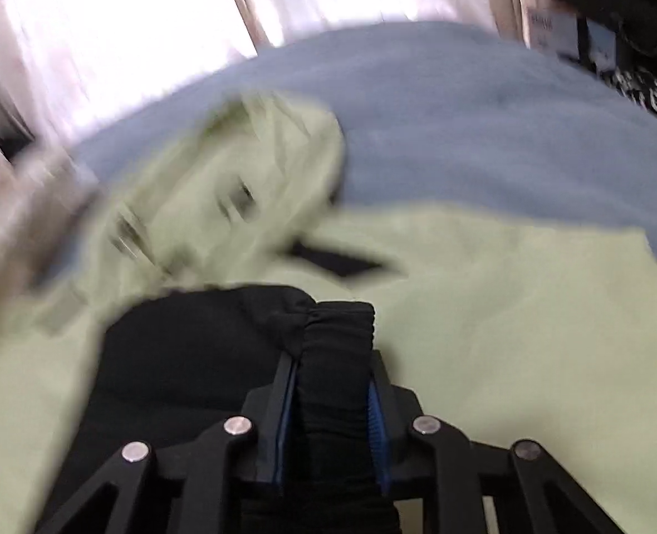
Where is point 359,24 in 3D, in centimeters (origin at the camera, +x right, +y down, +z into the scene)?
(8.5, -66.8, 75.8)

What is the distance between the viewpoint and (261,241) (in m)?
0.223

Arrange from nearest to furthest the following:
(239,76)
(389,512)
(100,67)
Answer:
(389,512), (239,76), (100,67)

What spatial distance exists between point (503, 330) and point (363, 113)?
285 millimetres

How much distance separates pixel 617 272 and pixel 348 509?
17.9cm

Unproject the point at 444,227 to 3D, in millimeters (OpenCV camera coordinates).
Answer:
(72, -25, 202)

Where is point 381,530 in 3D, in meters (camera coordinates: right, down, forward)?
(0.016, 0.080, 0.079)

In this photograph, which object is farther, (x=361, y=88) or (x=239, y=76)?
(x=239, y=76)

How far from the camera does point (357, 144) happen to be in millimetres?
301

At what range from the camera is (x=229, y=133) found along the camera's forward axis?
36.9 centimetres

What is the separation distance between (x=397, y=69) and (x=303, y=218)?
0.340m

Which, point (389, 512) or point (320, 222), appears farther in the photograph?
point (320, 222)

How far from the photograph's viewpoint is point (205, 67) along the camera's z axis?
3.005ft

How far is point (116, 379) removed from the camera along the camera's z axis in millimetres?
161

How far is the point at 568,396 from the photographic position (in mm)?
111

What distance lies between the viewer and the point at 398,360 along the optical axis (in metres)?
0.150

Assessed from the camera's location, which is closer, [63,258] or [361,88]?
[63,258]

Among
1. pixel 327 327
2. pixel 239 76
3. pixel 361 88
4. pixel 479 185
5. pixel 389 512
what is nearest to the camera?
pixel 389 512

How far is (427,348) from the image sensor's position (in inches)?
5.92

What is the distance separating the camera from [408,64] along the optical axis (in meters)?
0.429

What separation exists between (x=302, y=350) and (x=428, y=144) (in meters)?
0.231

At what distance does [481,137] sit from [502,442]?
9.97 inches
